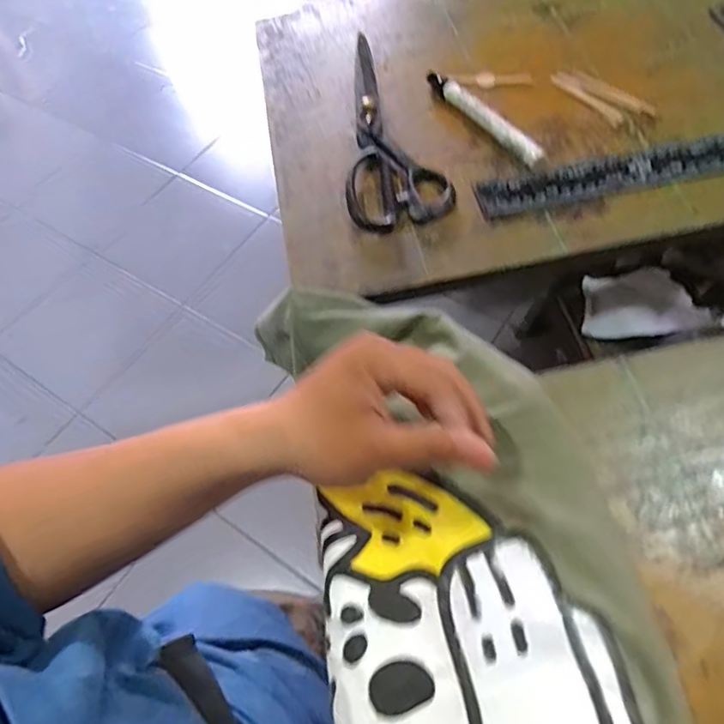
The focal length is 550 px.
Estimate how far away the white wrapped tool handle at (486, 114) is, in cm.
47.8
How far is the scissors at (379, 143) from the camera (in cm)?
47.5
